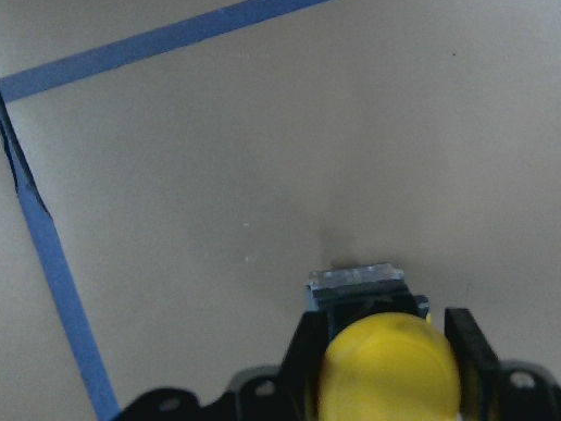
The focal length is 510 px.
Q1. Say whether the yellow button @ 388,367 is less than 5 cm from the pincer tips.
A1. Yep.

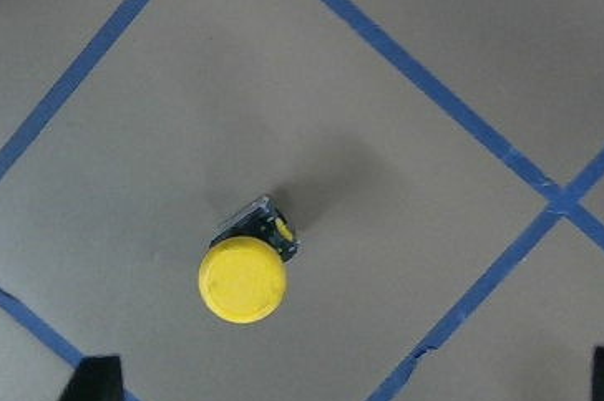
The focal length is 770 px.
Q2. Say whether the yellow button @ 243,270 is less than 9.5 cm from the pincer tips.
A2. Nope.

